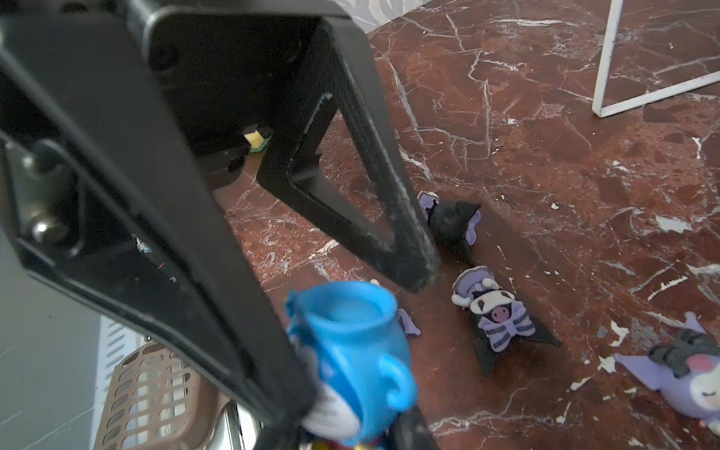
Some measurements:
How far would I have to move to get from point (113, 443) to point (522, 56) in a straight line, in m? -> The distance is about 0.574 m.
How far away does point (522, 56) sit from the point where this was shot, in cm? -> Somewhere near 49.3 cm.
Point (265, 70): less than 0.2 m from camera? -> yes
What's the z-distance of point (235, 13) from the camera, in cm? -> That's 8.7 cm.
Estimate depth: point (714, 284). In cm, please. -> That's 26.8 cm.
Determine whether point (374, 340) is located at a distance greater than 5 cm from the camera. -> yes
